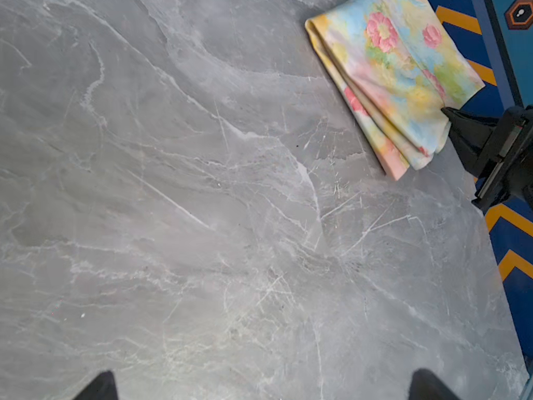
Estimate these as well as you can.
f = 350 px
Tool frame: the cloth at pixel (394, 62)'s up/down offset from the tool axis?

up 1.3 inches

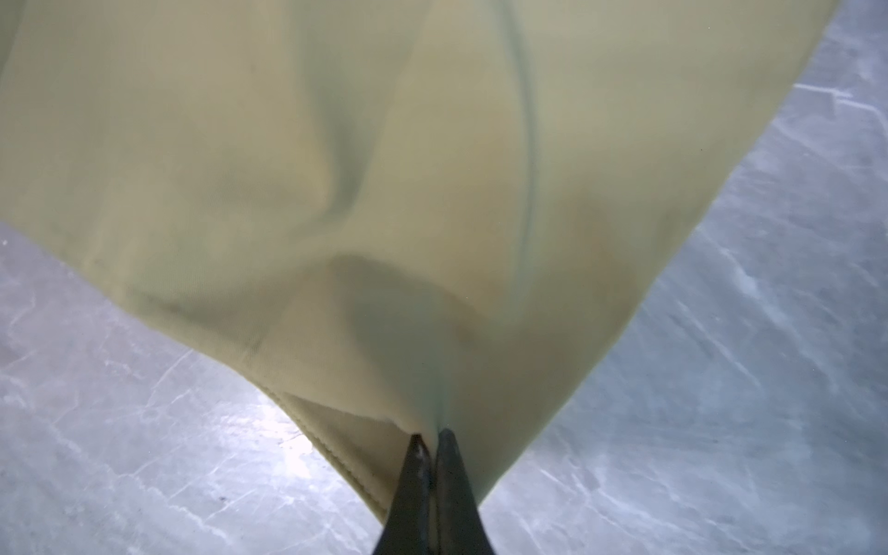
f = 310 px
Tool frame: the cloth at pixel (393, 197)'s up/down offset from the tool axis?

up 2.1 inches

